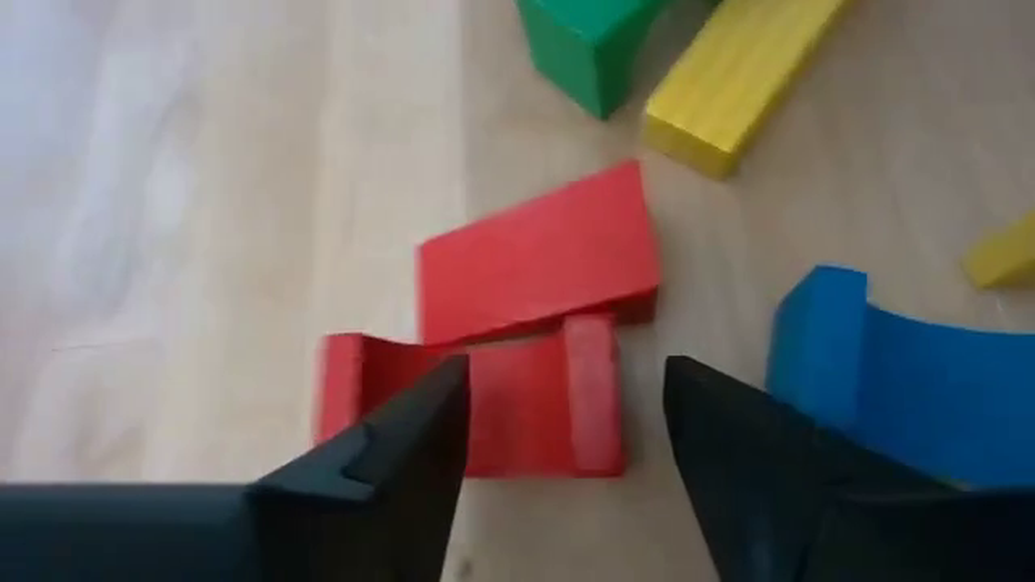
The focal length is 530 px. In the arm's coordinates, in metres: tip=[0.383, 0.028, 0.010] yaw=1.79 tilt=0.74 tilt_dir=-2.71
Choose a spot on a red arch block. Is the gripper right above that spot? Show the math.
Red arch block: pixel (518, 403)
Where the gripper would land: (570, 387)
Offset right in the picture ≈ -0.012 m
Offset up in the picture ≈ -0.002 m
Picture right, in the arm's axes = (cos(yaw), sin(yaw)) = (cos(1.79), sin(1.79)) = (-0.217, 0.976)
Picture up, in the arm's axes = (-sin(yaw), cos(yaw)) = (-0.976, -0.217)
Move = offset right * picture right + offset up * picture up = -0.012 * (-0.217, 0.976) + (-0.002) * (-0.976, -0.217) = (0.005, -0.011) m
Target = tip + move = (0.383, 0.028) + (0.005, -0.011) = (0.388, 0.017) m
Distance to move = sqrt(0.005^2 + (-0.011)^2) = 0.012 m
Lined up (within 0.02 m)? 0.012 < 0.02, so yes
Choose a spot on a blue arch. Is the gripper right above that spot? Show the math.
Blue arch: pixel (875, 380)
Where the gripper would land: (570, 387)
Offset right in the picture ≈ 0.059 m
Offset up in the picture ≈ -0.001 m
Picture right, in the arm's axes = (cos(yaw), sin(yaw)) = (cos(1.79), sin(1.79)) = (-0.217, 0.976)
Picture up, in the arm's axes = (-sin(yaw), cos(yaw)) = (-0.976, -0.217)
Move = offset right * picture right + offset up * picture up = 0.059 * (-0.217, 0.976) + (-0.001) * (-0.976, -0.217) = (-0.012, 0.058) m
Target = tip + move = (0.383, 0.028) + (-0.012, 0.058) = (0.371, 0.086) m
Distance to move = sqrt((-0.012)^2 + 0.058^2) = 0.059 m
Lined up (within 0.02 m)? 0.059 >= 0.02, so no
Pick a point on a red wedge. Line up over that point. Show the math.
Red wedge: pixel (542, 257)
Where the gripper would land: (570, 387)
Offset right in the picture ≈ -0.005 m
Offset up in the picture ≈ 0.029 m
Picture right, in the arm's axes = (cos(yaw), sin(yaw)) = (cos(1.79), sin(1.79)) = (-0.217, 0.976)
Picture up, in the arm's axes = (-sin(yaw), cos(yaw)) = (-0.976, -0.217)
Move = offset right * picture right + offset up * picture up = -0.005 * (-0.217, 0.976) + 0.029 * (-0.976, -0.217) = (-0.027, -0.011) m
Target = tip + move = (0.383, 0.028) + (-0.027, -0.011) = (0.356, 0.017) m
Distance to move = sqrt((-0.027)^2 + (-0.011)^2) = 0.029 m
Lined up already (within 0.02 m)? 0.029 >= 0.02, so no
